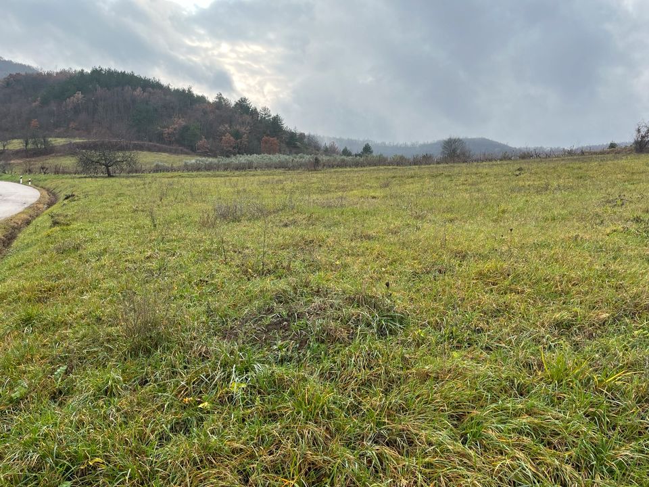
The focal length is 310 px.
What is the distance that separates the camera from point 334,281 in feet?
16.9

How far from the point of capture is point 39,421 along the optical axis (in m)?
2.62

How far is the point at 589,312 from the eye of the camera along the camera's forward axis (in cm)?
392

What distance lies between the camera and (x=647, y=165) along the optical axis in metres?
18.8

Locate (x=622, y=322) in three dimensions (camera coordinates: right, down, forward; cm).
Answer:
(357, 95, 372)

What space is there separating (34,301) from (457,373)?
634 cm

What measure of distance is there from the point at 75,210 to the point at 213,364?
14.5 m

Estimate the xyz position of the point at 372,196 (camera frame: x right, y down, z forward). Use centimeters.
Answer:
(234, -230, 1523)

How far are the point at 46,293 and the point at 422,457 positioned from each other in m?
6.30

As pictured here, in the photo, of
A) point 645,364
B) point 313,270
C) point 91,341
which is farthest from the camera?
point 313,270

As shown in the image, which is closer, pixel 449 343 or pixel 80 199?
pixel 449 343

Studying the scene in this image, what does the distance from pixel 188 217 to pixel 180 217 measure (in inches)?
14.7

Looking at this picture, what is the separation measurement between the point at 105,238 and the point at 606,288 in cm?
1102

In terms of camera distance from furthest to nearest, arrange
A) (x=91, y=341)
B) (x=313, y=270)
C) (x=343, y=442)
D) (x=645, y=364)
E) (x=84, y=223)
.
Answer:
(x=84, y=223), (x=313, y=270), (x=91, y=341), (x=645, y=364), (x=343, y=442)

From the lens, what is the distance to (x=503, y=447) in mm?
2242

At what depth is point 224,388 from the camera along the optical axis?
9.44ft

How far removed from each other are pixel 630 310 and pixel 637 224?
5761 mm

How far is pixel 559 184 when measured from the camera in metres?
15.1

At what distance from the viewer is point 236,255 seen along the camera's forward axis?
6.76 metres

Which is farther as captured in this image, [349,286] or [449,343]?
[349,286]

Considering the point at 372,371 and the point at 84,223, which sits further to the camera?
the point at 84,223

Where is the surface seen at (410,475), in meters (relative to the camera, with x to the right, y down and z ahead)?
(0.58, 1.57, 2.10)

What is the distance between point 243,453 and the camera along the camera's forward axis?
7.45 feet
